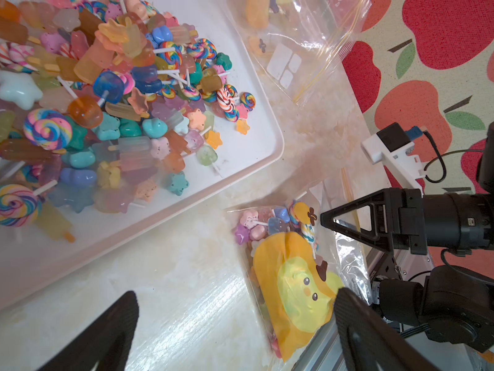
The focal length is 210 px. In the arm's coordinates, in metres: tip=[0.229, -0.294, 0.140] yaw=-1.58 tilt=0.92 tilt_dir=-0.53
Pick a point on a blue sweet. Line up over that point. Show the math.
Blue sweet: pixel (154, 126)
Spot straight below the gripper: (161, 273)
Error right in the image ~ -0.027 m
Error up in the image ~ 0.122 m
Image right, in the arm's axes = (cos(yaw), sin(yaw)) = (cos(-1.58), sin(-1.58)) = (-0.009, -1.000)
Image up, in the arm's axes = (-sin(yaw), cos(yaw)) = (1.000, -0.009)
Move = error right * image right + error up * image up = -0.027 * (-0.009, -1.000) + 0.122 * (1.000, -0.009) = (0.122, 0.026) m
Goal = tip + move = (0.229, -0.294) + (0.122, 0.026) = (0.351, -0.268) m
Distance to move = sqrt(0.122**2 + 0.026**2) = 0.125 m
Lined up before the move (within 0.02 m)? 0.125 >= 0.02, so no
